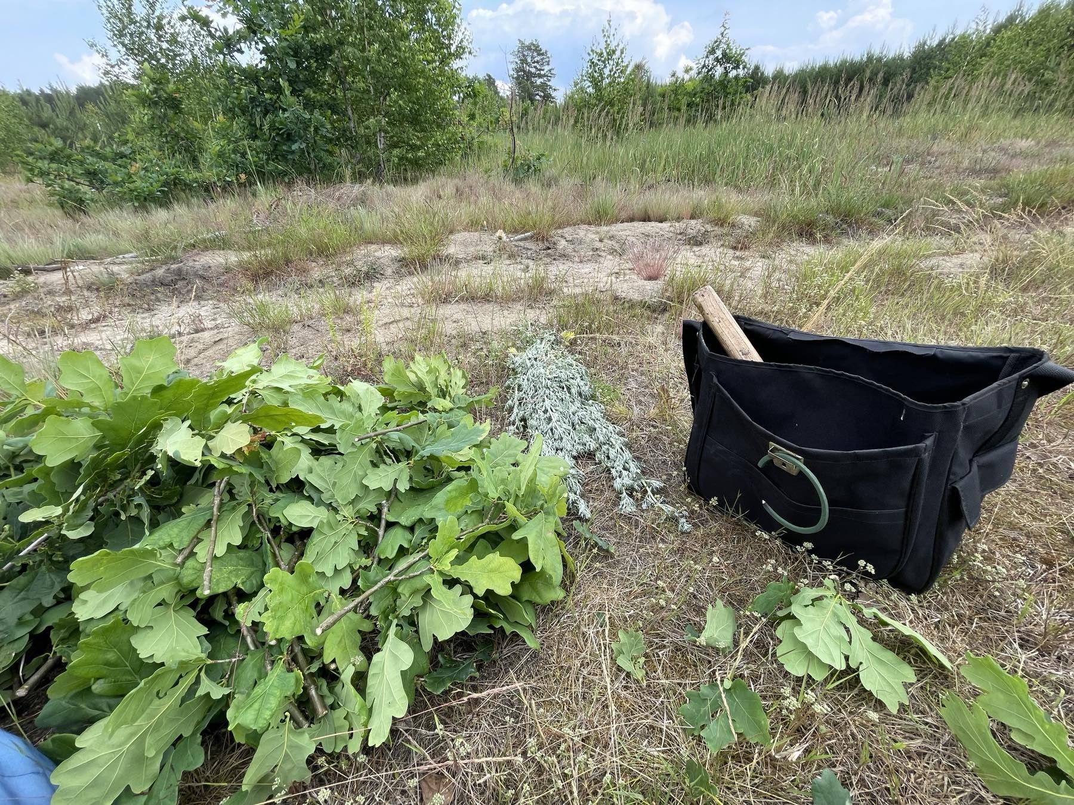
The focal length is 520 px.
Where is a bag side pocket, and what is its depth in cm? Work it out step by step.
Location: (794, 497)
Edge pixels: (693, 443), (916, 525)
Size in the image = sqrt((916 - 693)^2 + (525 - 443)^2) = 238 px
Physical size: about 24.7 cm
Depth = focal length * physical size / size in the image = 520 * 24.7 / 238 = 54.0 cm
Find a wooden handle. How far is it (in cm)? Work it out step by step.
Location: (724, 324)
Edge pixels: (698, 289), (750, 359)
Size in the image = sqrt((750 - 698)^2 + (359 - 289)^2) = 87 px
Physical size: about 10.9 cm
Depth = focal length * physical size / size in the image = 520 * 10.9 / 87 = 65.1 cm
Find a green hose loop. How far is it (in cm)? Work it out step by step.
Location: (811, 480)
Edge pixels: (777, 448), (814, 532)
Size in the image = sqrt((814 - 777)^2 + (532 - 448)^2) = 92 px
Physical size: about 9.5 cm
Depth = focal length * physical size / size in the image = 520 * 9.5 / 92 = 53.7 cm
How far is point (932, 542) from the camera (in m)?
0.52
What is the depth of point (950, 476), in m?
0.50
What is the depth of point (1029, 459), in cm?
70.0
